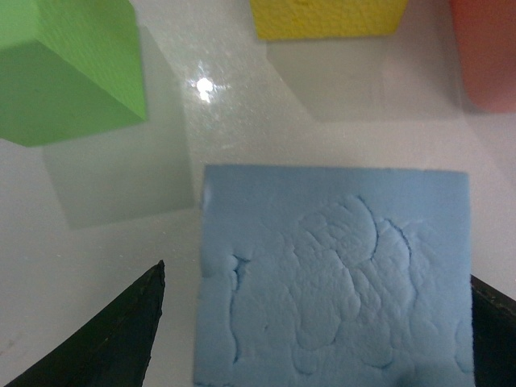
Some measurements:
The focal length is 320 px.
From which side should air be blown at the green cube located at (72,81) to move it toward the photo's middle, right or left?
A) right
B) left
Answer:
B
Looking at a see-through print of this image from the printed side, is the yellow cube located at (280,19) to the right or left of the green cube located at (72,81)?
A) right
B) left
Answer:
A
